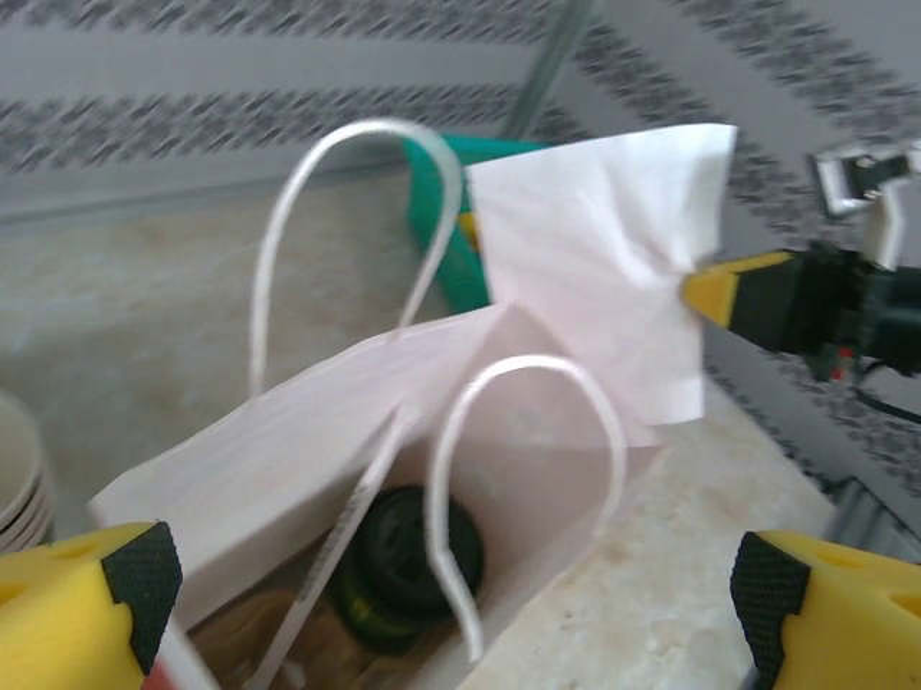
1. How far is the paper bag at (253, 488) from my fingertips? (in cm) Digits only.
20.2
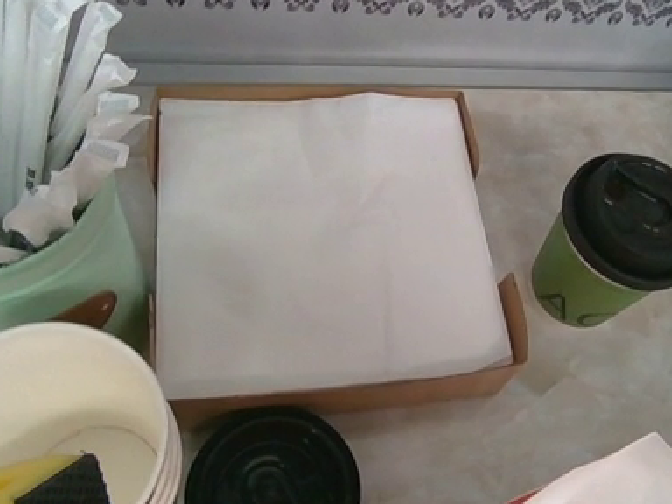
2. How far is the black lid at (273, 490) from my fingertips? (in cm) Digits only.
30.9
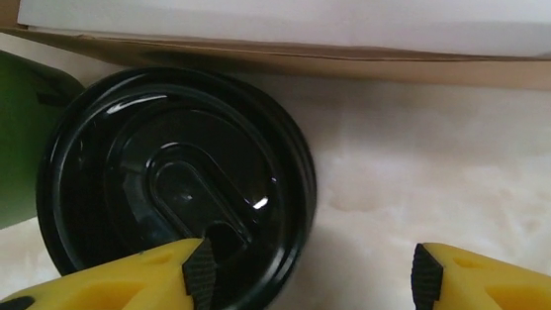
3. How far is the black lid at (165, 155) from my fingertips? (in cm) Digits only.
7.5
